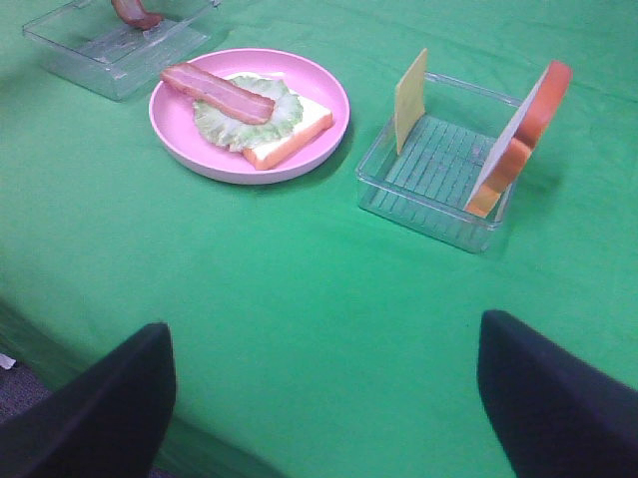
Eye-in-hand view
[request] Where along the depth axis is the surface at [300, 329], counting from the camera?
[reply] 15.4 inches
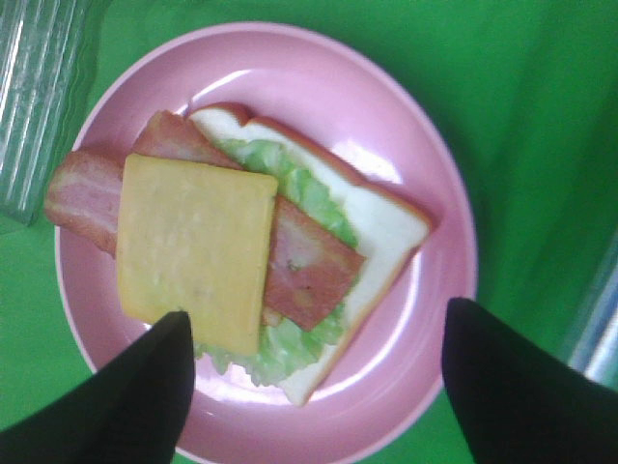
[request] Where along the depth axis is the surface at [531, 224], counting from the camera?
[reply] 8.5 inches
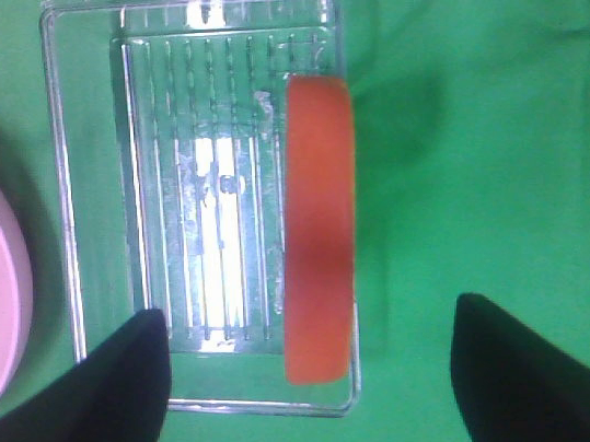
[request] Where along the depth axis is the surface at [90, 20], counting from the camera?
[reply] 11.4 inches
